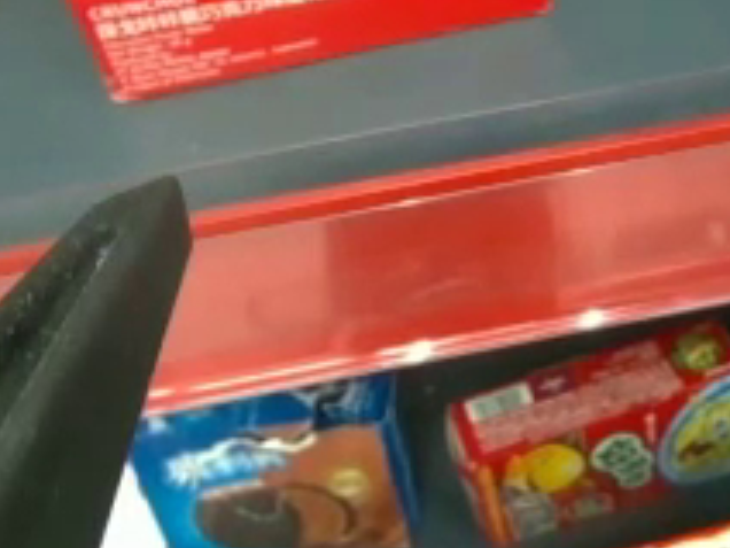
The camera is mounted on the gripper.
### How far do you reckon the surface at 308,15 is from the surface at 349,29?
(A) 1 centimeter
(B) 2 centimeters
A

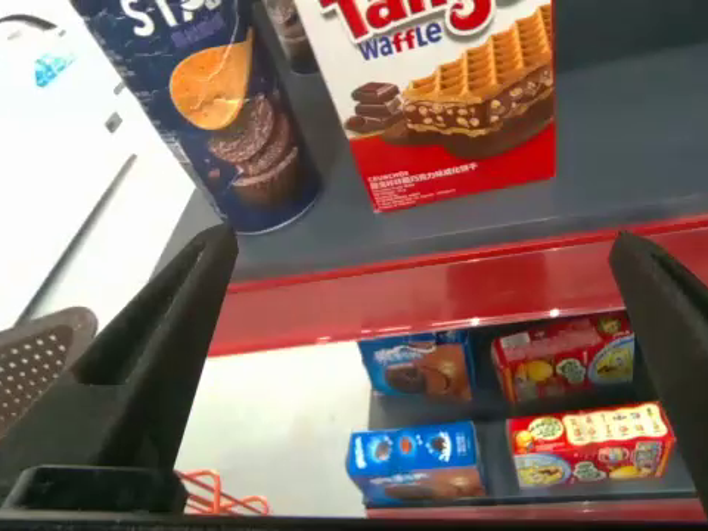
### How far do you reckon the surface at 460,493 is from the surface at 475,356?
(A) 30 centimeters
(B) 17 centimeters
B

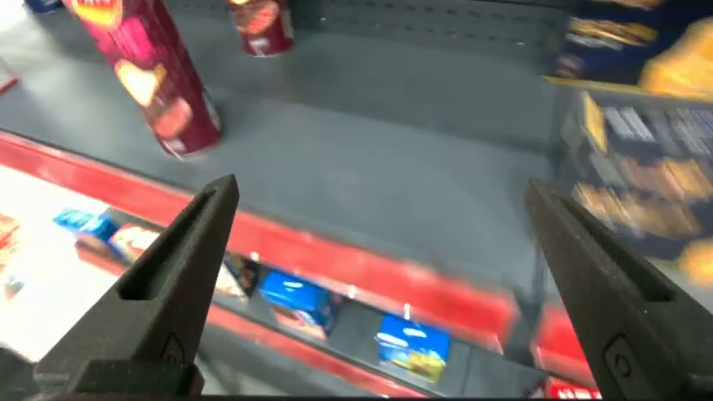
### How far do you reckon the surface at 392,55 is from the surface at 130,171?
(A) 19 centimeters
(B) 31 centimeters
B

